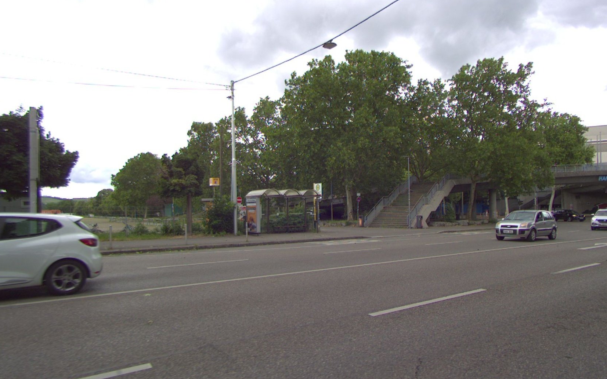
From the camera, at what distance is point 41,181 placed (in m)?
16.2

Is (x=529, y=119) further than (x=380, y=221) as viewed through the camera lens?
Yes

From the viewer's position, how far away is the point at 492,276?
7.75m

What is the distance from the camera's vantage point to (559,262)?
980 cm

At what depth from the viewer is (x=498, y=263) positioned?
30.9ft

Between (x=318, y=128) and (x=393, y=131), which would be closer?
(x=393, y=131)

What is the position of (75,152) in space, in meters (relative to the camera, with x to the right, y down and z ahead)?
(-11.00, -1.72, 17.20)

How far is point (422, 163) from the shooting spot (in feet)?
205

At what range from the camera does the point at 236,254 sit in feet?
37.2

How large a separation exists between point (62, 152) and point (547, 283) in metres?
18.9

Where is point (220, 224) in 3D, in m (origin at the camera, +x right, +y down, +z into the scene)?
(-5.07, 2.06, 21.74)

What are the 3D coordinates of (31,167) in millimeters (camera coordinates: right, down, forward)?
(-10232, -800, 13389)

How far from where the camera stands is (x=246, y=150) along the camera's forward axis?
52292 millimetres

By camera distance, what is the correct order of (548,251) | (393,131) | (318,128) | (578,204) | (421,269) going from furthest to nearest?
(578,204) > (318,128) > (393,131) > (548,251) > (421,269)

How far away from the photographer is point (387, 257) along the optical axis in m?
10.5

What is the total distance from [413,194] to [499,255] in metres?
27.8

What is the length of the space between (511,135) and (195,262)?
112ft

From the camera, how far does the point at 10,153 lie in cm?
1437

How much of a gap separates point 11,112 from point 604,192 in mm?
93631

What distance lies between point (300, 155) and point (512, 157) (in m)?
20.0

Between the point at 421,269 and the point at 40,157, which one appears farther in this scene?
the point at 40,157

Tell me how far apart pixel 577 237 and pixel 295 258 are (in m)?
15.8

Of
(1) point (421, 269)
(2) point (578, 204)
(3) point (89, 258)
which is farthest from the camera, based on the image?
(2) point (578, 204)
